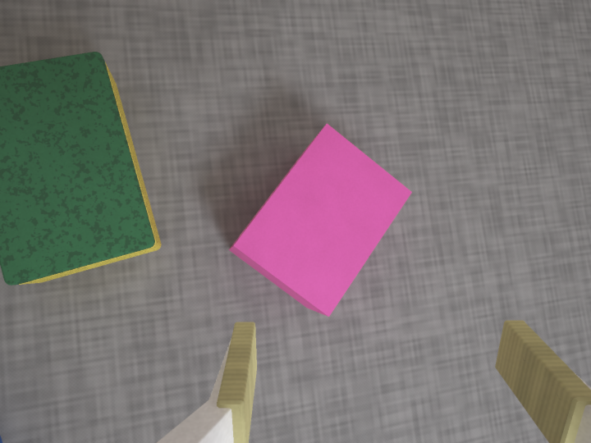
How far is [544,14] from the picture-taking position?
29.0 cm

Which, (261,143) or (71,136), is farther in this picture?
(261,143)

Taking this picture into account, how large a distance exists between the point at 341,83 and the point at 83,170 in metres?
0.16

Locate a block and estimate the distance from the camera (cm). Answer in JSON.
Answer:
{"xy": [322, 221], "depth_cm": 19.1}

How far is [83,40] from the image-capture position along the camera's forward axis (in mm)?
219

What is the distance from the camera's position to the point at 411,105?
0.847ft

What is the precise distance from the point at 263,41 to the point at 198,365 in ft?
0.62

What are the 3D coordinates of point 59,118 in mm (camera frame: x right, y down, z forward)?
(-107, -47, 182)

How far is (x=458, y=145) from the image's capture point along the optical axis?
0.26m

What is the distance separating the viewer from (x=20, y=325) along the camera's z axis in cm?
19.8

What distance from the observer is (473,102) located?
0.27 meters

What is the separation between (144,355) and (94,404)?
0.03m

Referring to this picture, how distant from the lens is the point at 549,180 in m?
0.28

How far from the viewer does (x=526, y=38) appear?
0.932 ft

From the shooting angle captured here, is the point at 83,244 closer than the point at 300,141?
Yes

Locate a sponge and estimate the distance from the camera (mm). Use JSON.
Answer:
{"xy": [67, 171], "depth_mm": 180}

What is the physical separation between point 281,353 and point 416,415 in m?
0.09

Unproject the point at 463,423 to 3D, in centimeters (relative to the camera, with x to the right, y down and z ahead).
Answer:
(10.1, 12.2, 24.1)

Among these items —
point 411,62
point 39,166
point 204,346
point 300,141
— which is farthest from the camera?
point 411,62
